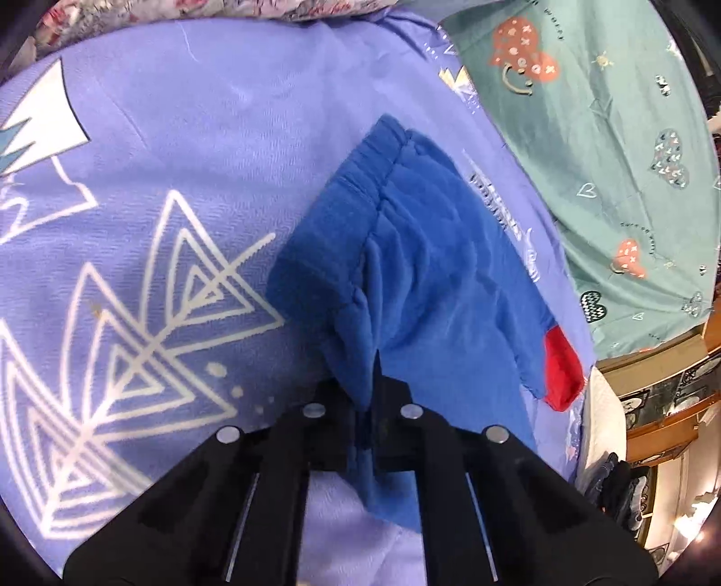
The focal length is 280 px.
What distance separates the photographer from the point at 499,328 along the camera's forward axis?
0.227 m

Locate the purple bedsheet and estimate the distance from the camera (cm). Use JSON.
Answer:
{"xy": [189, 135], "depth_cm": 11.9}

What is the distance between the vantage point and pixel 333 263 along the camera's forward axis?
0.136 meters

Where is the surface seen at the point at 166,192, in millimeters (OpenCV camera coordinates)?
(-94, -46, 105)

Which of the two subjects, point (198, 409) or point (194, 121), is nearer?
point (198, 409)

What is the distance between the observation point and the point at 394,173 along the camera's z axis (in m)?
0.188

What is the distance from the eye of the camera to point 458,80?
398 millimetres

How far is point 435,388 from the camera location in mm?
152

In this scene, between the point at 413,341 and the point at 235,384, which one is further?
the point at 413,341

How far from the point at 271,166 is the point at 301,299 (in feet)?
0.287

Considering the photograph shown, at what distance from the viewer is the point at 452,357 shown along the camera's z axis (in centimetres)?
17.0

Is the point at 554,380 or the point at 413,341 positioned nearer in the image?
the point at 413,341

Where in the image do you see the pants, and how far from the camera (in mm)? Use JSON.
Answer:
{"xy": [442, 280], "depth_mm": 182}

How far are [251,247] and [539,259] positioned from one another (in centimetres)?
53.1

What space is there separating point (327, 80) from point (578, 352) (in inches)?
32.52

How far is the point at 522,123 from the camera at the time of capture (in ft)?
1.419

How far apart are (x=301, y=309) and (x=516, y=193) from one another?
19.42 inches

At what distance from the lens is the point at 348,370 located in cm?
10.5

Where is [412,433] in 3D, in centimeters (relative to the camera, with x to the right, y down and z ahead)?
(1.5, 4.2, 7.1)
